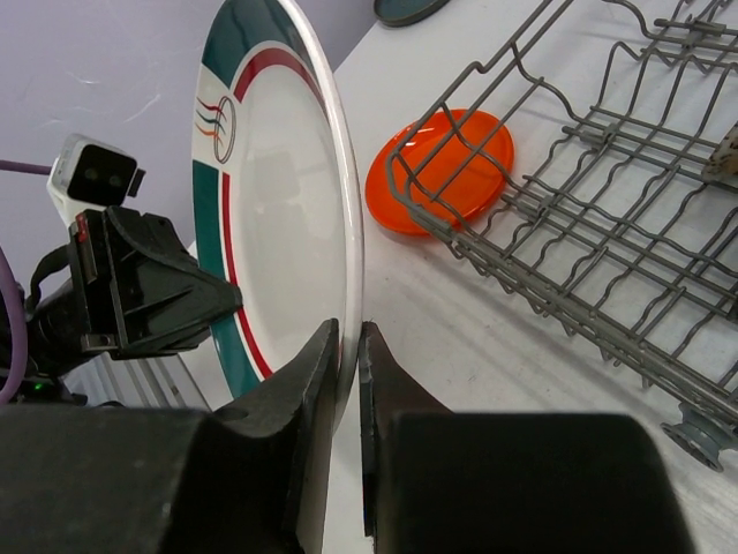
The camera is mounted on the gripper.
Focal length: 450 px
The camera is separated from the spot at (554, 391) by 12.8 inches.
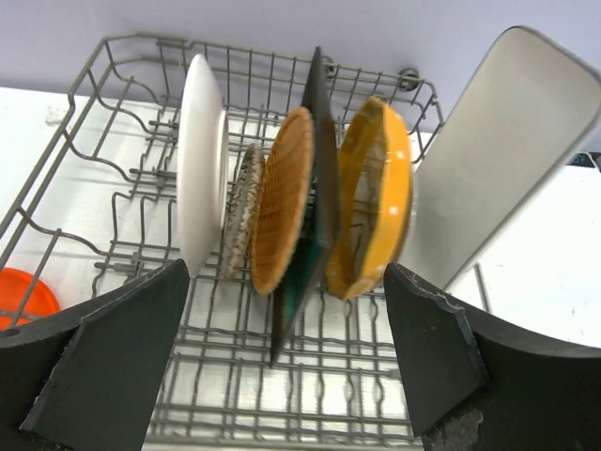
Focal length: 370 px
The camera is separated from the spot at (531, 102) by 10.8 inches.
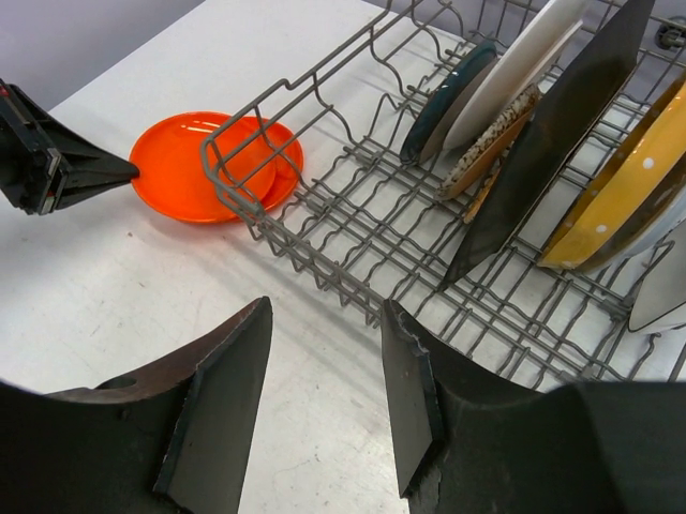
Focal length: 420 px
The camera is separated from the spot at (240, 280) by 16.7 inches.
